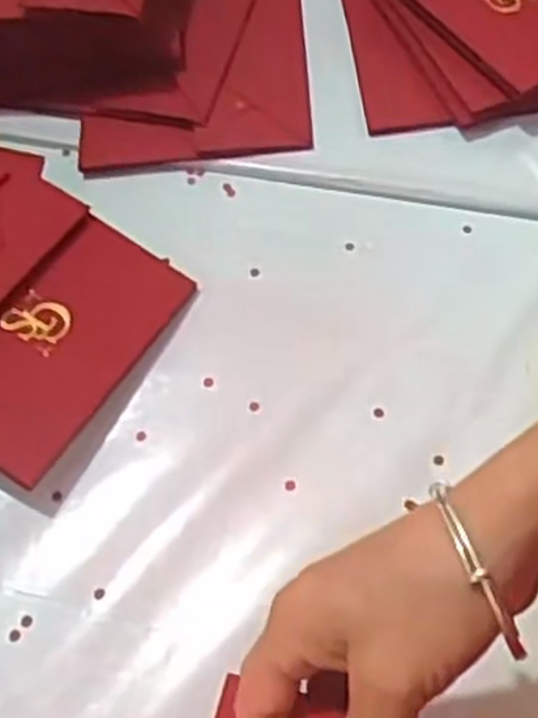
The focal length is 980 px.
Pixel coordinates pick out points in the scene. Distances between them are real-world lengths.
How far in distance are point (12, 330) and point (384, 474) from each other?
19.7 centimetres

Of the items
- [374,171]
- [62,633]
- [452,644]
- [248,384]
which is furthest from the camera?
[374,171]

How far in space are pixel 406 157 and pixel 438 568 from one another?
315mm

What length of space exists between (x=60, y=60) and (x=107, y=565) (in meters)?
0.309

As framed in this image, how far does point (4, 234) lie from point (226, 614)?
0.219m

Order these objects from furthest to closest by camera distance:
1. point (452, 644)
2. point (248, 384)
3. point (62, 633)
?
point (248, 384) → point (62, 633) → point (452, 644)

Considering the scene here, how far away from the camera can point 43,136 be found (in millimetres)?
594

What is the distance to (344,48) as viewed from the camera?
611 millimetres

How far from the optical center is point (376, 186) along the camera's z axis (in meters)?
0.555

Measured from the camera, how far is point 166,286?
0.531 metres

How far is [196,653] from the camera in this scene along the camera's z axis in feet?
1.460

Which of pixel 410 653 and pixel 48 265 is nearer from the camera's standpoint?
pixel 410 653

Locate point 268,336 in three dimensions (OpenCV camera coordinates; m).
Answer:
(0.000, -0.012, 0.516)

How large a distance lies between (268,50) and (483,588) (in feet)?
1.330

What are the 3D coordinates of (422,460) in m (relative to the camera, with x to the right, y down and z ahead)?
(0.074, 0.049, 0.477)

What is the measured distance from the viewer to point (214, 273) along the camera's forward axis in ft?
1.762

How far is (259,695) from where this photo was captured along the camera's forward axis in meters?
0.330

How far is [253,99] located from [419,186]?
11.6 centimetres

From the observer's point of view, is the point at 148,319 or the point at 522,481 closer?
the point at 522,481

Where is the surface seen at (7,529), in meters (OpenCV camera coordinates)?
(-0.124, 0.080, 0.479)

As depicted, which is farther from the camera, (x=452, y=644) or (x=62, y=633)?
(x=62, y=633)

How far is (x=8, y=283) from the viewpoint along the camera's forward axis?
50.0 cm

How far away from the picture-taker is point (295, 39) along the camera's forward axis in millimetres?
608
